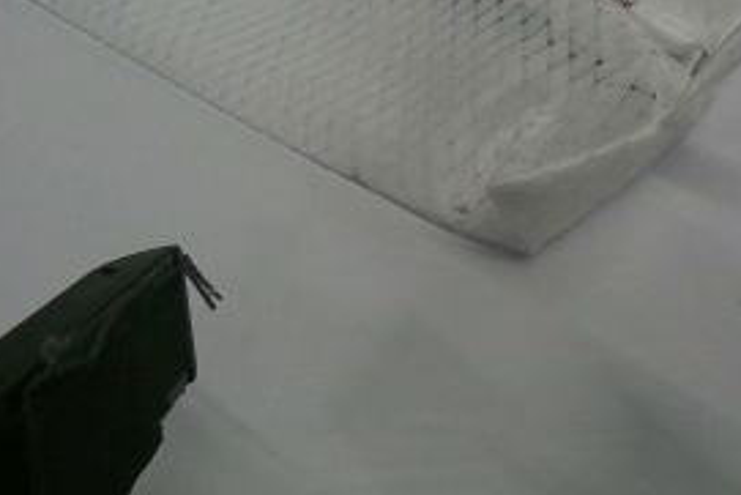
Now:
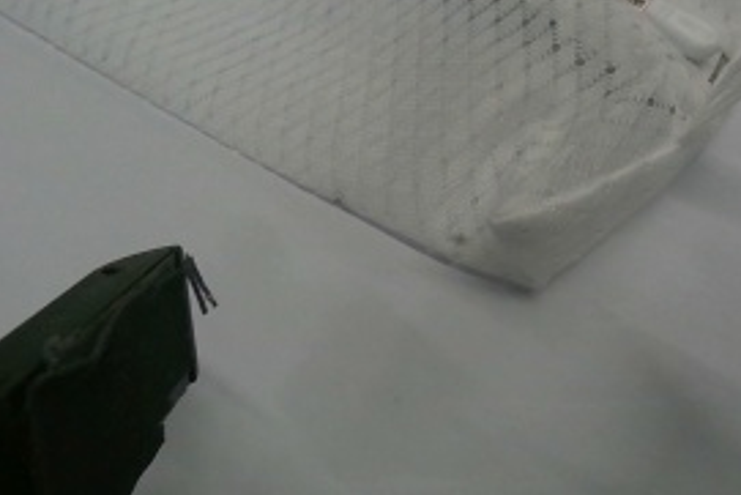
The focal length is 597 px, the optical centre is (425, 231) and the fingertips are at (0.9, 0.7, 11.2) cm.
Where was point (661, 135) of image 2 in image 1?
[643, 118]
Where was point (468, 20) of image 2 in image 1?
[474, 20]
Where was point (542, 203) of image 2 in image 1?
[535, 170]
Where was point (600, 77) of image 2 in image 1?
[590, 69]
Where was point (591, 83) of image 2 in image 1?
[582, 73]
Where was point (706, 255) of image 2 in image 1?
[688, 230]
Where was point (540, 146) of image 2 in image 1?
[535, 128]
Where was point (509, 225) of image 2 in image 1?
[505, 188]
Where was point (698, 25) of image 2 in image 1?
[680, 25]
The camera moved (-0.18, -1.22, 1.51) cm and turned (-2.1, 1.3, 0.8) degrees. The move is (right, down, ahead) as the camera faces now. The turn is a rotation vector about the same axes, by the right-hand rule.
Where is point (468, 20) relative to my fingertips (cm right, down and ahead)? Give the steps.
Same point in image 1: (474, 20)
Lens distortion: small
Without the rotation = (474, 20) rotated by (2.1, -1.3, -0.8) degrees = (458, -5)
Parallax in y = -5 - 20 = -25 px
Pixels from centre = -5 - 231 = -236 px
Depth = (focal length * move down - pixels from centre * move ahead) / parallax = (597 * (-1.22) - (-236) * 1.51) / (-25) = (-728.34 - (-356.36)) / (-25) = -371.98 / (-25) = 14.9 cm
Right of the camera = (x - centre x) * depth / focal length = (468 - 425) * 14.9 / 597 = 1.1 cm
Down from the camera = (y - centre y) * depth / focal length = (20 - 231) * 14.9 / 597 = -5.3 cm
From the fingertips = (right, down, depth) - fingertips = (1.1, -5.3, 14.9) - (0.9, 0.7, 11.2) = (0.2, -6.0, 3.7) cm
Between the fingers? no
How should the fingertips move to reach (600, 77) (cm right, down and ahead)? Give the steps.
Same point in image 1: (590, 69)
Lens distortion: small
Without the rotation = (590, 69) rotated by (2.1, -1.3, -0.8) degrees = (575, 44)
Parallax in y = 44 - 77 = -33 px
Pixels from centre = 44 - 231 = -187 px
Depth = (focal length * move down - pixels from centre * move ahead) / parallax = (597 * (-1.22) - (-187) * 1.51) / (-33) = (-728.34 - (-282.37)) / (-33) = -445.97 / (-33) = 13.5 cm
Right of the camera = (x - centre x) * depth / focal length = (600 - 425) * 13.5 / 597 = 4.0 cm
Down from the camera = (y - centre y) * depth / focal length = (77 - 231) * 13.5 / 597 = -3.5 cm
From the fingertips = (right, down, depth) - fingertips = (4.0, -3.5, 13.5) - (0.9, 0.7, 11.2) = (3.1, -4.2, 2.3) cm
Between the fingers? no
